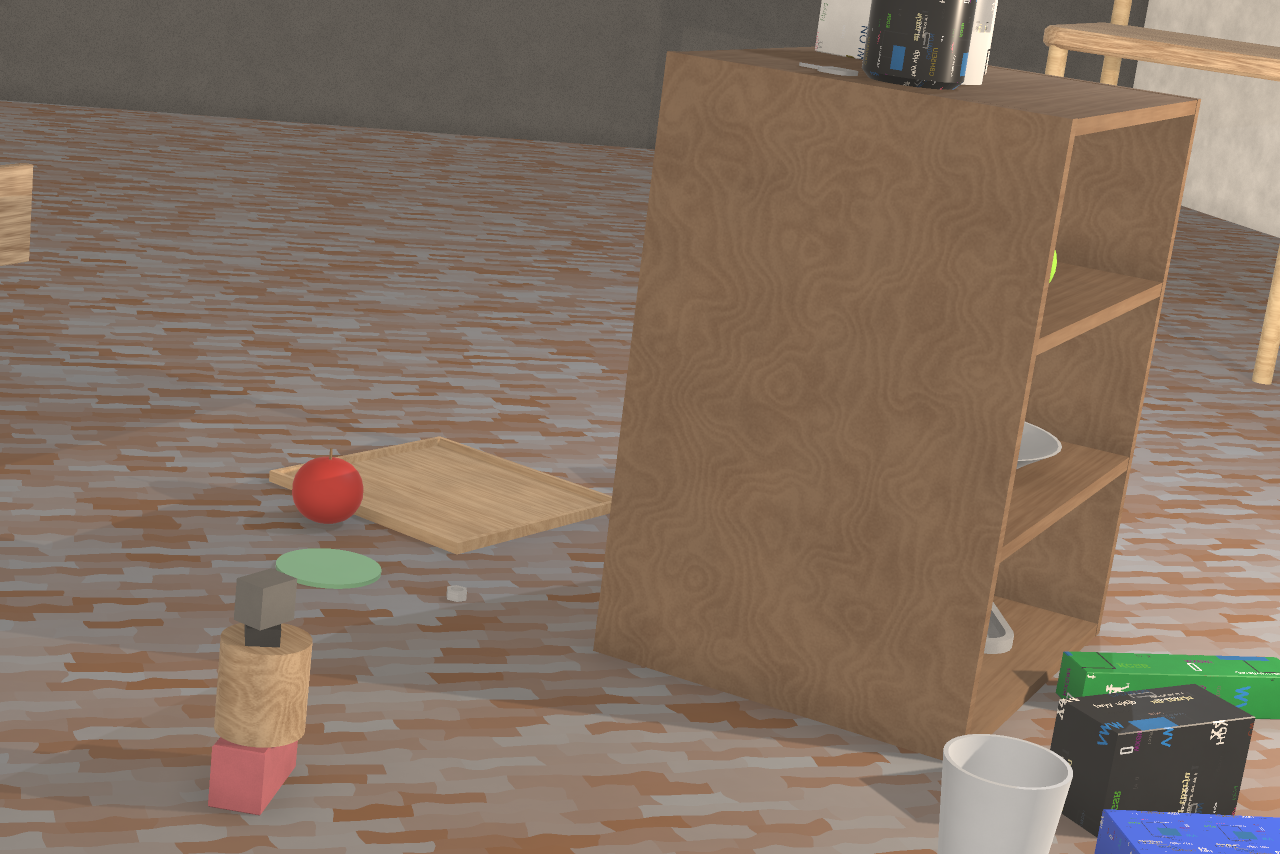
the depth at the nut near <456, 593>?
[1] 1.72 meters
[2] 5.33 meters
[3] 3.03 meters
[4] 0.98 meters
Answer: 1
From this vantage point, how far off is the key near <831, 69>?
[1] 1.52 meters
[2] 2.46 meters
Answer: 1
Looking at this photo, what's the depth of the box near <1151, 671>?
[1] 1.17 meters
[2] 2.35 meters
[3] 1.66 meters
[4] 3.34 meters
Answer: 3
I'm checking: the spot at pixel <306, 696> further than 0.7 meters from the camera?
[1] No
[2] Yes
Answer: 2
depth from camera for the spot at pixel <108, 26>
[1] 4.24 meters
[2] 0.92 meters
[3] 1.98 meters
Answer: 1
